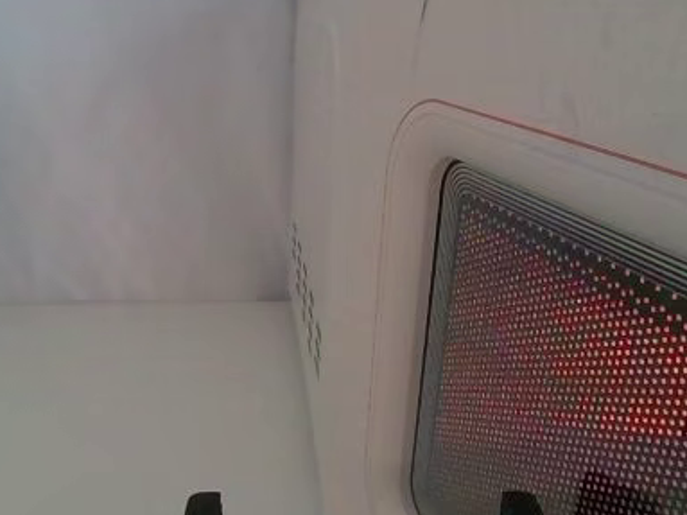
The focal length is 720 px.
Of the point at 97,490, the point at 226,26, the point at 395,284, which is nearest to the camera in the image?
the point at 395,284

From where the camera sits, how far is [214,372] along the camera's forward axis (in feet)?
1.570

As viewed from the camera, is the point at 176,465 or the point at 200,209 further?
the point at 200,209

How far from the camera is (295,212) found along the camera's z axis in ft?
1.630

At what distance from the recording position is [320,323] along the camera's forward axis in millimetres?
349

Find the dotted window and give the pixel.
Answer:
(653, 453)

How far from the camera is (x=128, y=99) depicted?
510 mm

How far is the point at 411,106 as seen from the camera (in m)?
0.234

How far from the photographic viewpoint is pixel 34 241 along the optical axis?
53.7cm

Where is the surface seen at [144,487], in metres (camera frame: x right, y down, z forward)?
(-0.106, 0.122, 0.371)

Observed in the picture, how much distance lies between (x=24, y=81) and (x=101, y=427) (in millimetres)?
253

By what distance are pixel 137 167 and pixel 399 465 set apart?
1.088 ft

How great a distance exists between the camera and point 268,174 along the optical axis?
54.5 cm

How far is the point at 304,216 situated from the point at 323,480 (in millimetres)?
162

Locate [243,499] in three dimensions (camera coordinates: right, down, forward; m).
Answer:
(-0.053, 0.127, 0.370)

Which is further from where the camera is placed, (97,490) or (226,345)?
(226,345)

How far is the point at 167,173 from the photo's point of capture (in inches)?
21.00

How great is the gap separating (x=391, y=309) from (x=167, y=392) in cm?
23.8
